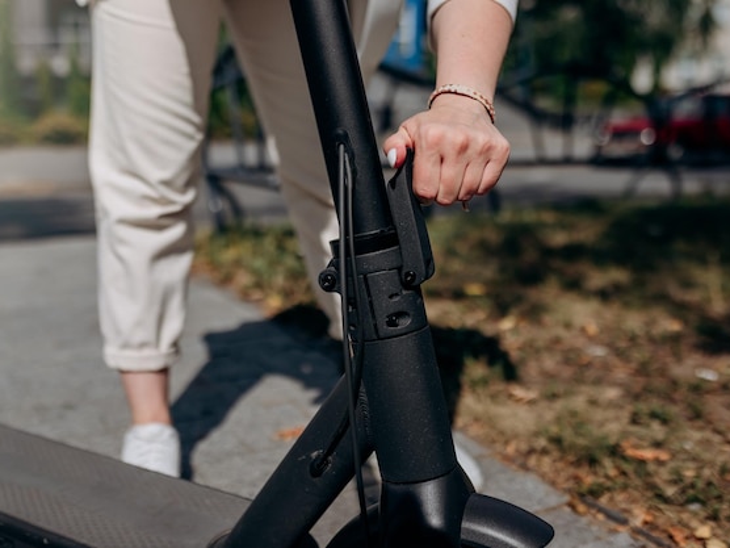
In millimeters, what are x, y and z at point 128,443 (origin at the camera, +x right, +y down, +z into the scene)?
(-530, 379, 2074)

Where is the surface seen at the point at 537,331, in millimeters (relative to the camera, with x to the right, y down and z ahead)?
(634, 212, 3415)

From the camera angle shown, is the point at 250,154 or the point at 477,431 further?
the point at 250,154

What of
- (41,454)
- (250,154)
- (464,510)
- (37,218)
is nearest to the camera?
(464,510)

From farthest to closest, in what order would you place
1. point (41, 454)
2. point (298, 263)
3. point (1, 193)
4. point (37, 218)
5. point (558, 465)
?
point (1, 193), point (37, 218), point (298, 263), point (558, 465), point (41, 454)

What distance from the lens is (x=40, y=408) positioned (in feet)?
8.99

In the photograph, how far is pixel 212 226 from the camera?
5.94 metres

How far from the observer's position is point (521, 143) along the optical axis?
17600 millimetres

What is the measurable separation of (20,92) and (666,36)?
2203cm

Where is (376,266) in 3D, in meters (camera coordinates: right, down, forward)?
(0.01, -0.01, 1.20)

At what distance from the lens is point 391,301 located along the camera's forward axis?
1200mm

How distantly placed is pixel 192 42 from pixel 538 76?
407 cm

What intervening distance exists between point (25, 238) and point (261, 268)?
8.85 feet

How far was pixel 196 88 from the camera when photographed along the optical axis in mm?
1999

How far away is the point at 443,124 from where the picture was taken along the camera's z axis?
1.18 metres

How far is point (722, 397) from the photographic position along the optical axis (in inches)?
107

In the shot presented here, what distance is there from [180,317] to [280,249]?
8.64 ft

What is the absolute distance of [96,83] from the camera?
207 centimetres

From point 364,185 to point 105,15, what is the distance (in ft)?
3.23

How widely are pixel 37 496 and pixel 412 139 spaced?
3.29 ft

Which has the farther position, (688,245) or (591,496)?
(688,245)

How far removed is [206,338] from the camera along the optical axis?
11.3ft

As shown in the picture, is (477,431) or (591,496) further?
(477,431)
